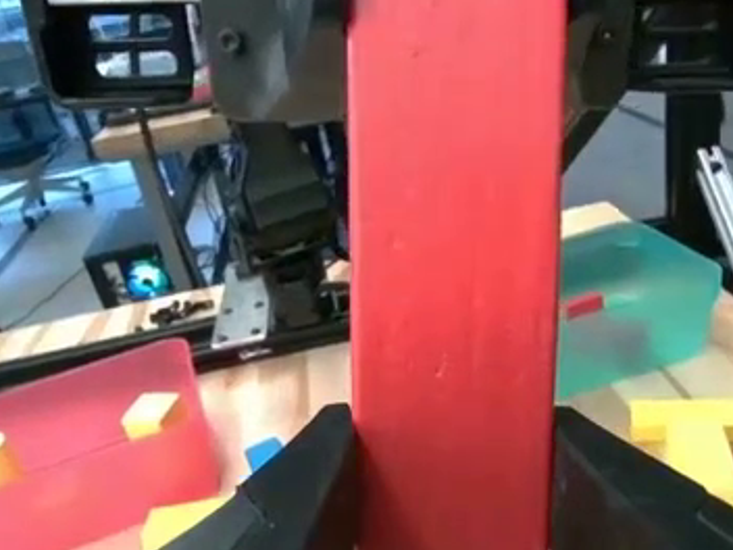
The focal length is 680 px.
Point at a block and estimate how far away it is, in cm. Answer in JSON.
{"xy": [459, 255], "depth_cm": 9.5}
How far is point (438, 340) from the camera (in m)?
0.10
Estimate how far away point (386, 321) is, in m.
0.10
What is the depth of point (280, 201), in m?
0.54
